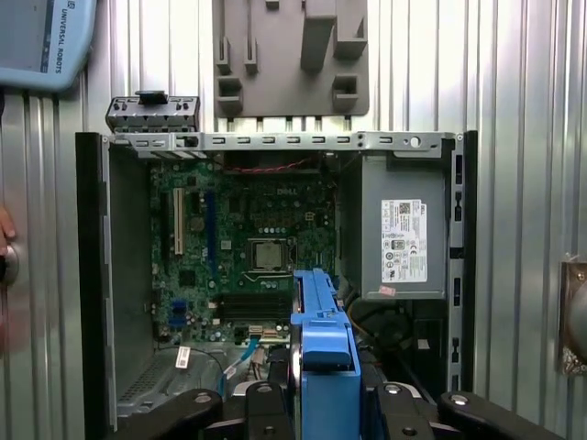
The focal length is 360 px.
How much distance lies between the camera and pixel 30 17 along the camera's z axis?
45.3 centimetres

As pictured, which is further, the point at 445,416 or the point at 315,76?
the point at 315,76

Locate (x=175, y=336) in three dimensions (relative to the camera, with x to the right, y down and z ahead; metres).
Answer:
(-0.157, 0.150, 0.482)

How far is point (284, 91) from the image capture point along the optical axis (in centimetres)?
48.2

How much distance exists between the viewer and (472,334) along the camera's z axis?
32.9cm

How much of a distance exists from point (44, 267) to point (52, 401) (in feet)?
0.625

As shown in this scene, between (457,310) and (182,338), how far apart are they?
34.5 centimetres

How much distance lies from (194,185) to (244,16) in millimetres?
233

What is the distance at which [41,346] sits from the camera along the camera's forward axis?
504mm

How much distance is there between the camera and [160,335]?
1.591 feet

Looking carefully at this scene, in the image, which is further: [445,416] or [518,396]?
[518,396]

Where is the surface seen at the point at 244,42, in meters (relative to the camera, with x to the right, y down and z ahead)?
(-0.065, -0.240, 0.475)

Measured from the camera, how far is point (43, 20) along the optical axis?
0.452 m

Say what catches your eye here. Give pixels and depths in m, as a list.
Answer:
- disk (321, 358): 0.129 m

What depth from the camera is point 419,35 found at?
0.485 meters

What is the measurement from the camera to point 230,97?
44.5cm

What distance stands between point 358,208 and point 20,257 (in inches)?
18.39
